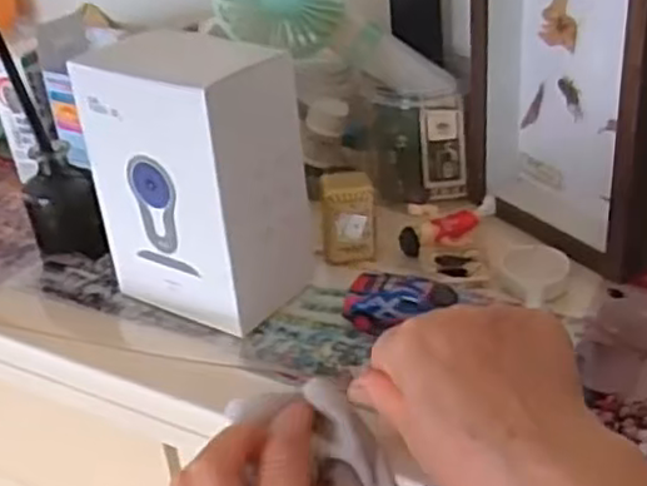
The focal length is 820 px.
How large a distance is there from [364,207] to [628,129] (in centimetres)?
17.0

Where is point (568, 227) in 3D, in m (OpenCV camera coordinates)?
(0.176, -0.011, 0.571)

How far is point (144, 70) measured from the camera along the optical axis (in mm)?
459

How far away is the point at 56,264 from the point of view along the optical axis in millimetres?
576

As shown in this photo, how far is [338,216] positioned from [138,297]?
13.3cm

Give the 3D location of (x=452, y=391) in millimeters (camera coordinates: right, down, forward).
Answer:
(50, 57, 313)

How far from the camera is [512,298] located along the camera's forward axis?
1.575ft

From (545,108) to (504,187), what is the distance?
0.083 metres

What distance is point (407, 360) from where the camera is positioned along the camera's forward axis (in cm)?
32.8

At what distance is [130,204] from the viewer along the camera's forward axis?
482 mm

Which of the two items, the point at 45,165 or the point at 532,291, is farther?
the point at 45,165

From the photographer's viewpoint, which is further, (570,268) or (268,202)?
(570,268)

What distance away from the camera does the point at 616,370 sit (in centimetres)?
42.5

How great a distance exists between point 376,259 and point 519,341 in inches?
8.72

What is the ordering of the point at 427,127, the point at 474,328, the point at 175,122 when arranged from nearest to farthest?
1. the point at 474,328
2. the point at 175,122
3. the point at 427,127

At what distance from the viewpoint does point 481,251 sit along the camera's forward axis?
1.685 ft

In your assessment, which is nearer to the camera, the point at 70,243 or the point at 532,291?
the point at 532,291

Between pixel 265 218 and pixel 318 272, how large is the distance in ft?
0.326

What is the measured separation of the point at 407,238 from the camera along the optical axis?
1.768 ft

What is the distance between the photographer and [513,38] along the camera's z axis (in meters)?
0.553

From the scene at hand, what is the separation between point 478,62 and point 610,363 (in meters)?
0.223

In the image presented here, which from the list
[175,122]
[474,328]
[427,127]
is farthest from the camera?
[427,127]

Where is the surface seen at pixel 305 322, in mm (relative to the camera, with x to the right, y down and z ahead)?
(-10, 47, 494)
